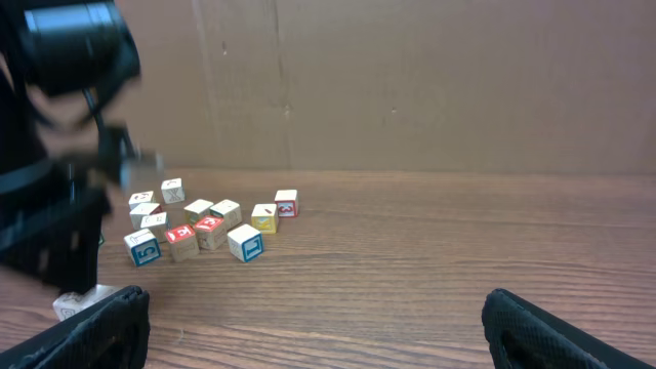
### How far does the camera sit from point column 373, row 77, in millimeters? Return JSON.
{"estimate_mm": 557}

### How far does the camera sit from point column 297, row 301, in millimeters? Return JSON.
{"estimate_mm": 341}

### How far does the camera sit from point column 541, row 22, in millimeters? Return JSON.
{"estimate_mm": 488}

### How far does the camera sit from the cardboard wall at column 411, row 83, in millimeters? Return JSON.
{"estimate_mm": 553}

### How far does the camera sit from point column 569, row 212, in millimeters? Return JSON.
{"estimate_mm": 467}

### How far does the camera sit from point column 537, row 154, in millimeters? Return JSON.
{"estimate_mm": 571}

